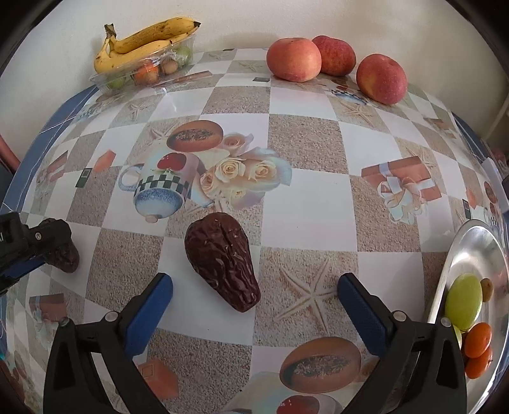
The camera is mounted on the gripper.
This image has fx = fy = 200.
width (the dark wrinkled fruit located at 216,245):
0.027 meters
